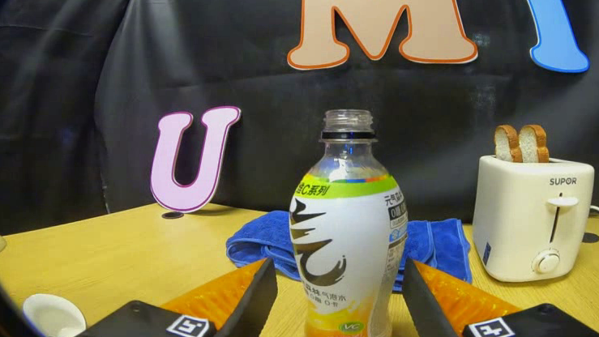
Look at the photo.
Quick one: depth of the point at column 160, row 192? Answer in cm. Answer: 67.4
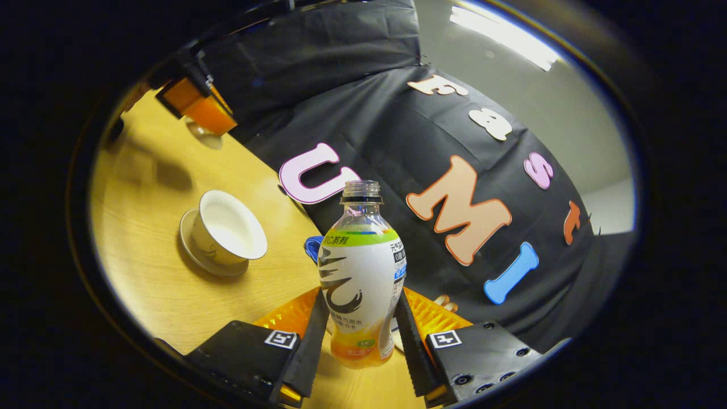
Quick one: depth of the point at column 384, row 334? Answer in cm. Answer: 11.3
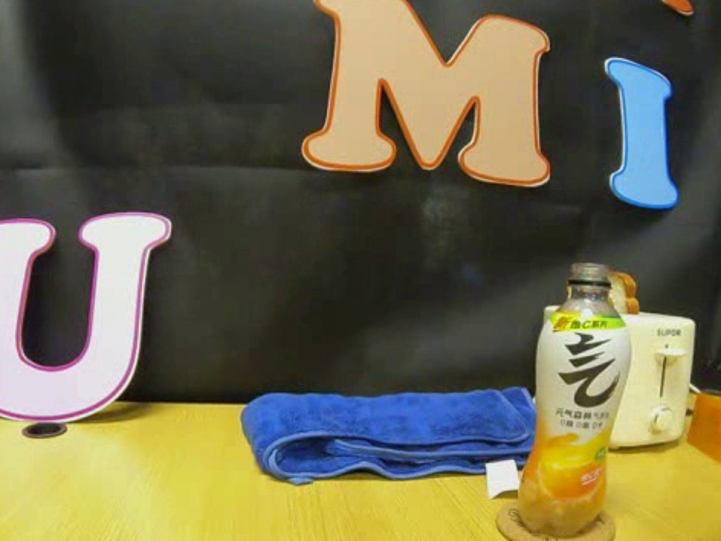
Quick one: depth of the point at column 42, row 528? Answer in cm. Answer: 23.5
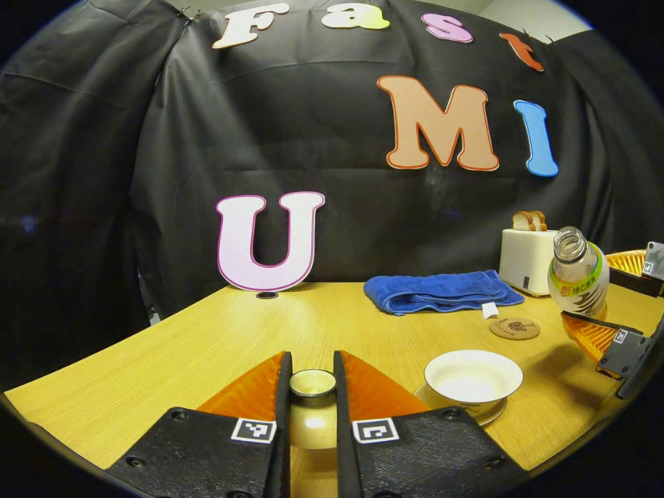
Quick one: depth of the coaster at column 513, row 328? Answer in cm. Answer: 31.1
